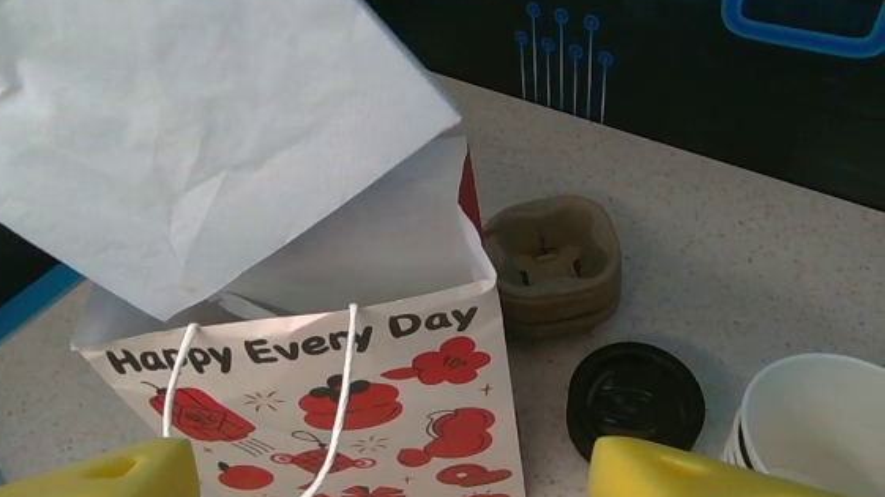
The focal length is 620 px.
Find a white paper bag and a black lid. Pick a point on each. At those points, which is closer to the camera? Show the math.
White paper bag: at (122, 54), depth: about 22.5 cm
Black lid: at (630, 388), depth: about 45.6 cm
Depths: 22.5 < 45.6
Closer to the camera: white paper bag
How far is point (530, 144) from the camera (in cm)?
73.3
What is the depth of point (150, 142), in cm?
25.0
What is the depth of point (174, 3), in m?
0.21
